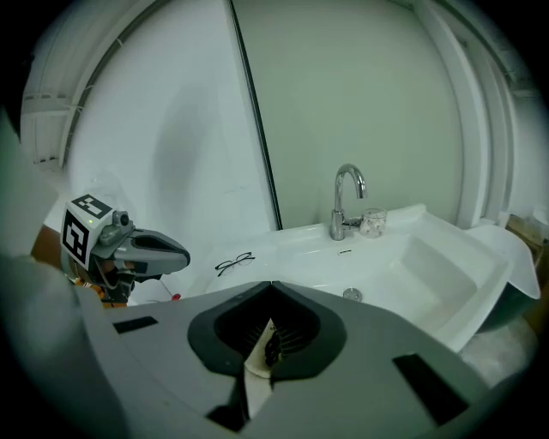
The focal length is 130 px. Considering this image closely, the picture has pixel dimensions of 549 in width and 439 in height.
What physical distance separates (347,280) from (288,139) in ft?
2.03

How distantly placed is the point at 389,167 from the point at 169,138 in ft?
3.37

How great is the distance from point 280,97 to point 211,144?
37.2 centimetres

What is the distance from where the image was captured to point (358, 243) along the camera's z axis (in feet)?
1.28

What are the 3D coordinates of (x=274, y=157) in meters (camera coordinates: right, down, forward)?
(0.002, -0.274, 0.551)

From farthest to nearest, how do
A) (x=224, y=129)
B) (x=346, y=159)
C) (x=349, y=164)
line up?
(x=346, y=159) → (x=224, y=129) → (x=349, y=164)

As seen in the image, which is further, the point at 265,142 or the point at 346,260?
the point at 265,142

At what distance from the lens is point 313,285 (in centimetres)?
42.1

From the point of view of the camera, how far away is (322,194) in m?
0.58

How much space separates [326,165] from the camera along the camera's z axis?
53.8 centimetres

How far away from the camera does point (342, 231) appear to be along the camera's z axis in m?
0.41

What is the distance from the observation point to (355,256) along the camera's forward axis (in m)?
0.40

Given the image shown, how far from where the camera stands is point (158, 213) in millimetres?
547

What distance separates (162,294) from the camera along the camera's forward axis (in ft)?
2.11

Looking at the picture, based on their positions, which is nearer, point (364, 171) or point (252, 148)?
point (252, 148)

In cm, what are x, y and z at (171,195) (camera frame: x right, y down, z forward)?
(-47.5, -10.7, 49.9)

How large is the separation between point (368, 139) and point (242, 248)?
2.450 ft
